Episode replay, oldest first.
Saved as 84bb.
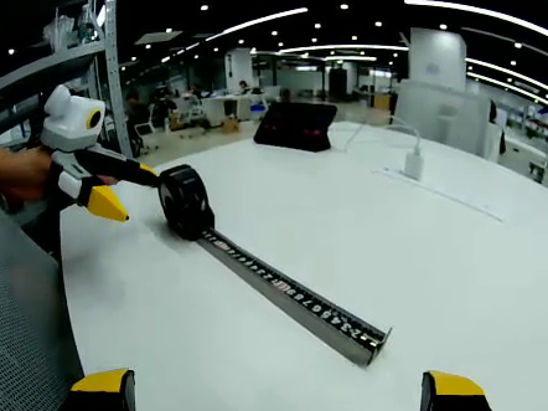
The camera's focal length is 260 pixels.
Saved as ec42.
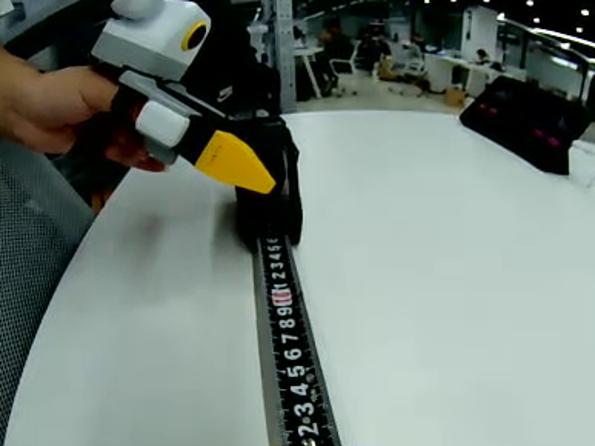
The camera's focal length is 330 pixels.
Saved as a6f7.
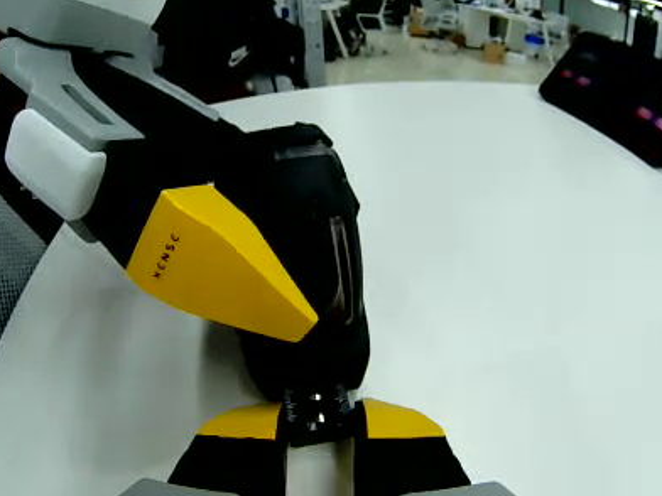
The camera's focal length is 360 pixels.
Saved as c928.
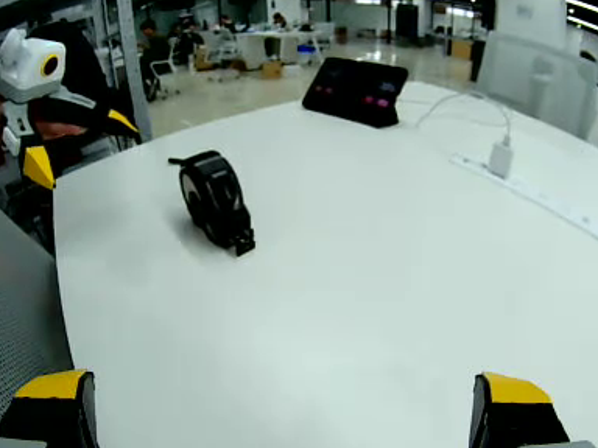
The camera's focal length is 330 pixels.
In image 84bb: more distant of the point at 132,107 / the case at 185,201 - The point at 132,107.
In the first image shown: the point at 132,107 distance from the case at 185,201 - 470.9 centimeters.
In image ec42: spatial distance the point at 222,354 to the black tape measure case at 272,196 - 10.8 centimeters.
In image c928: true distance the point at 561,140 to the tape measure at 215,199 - 85.4 centimeters.
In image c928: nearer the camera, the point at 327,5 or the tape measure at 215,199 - The tape measure at 215,199.
